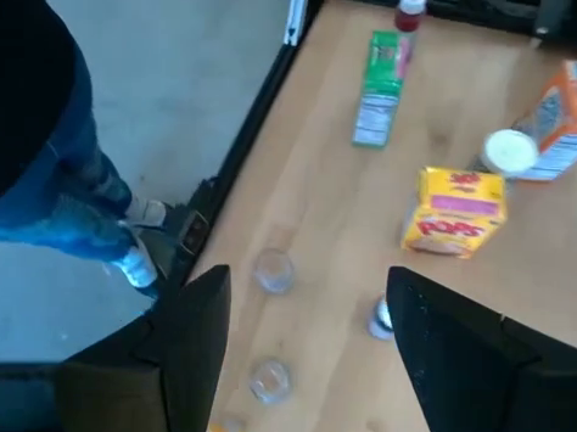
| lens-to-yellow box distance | 14 in |
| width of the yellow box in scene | 3 in |
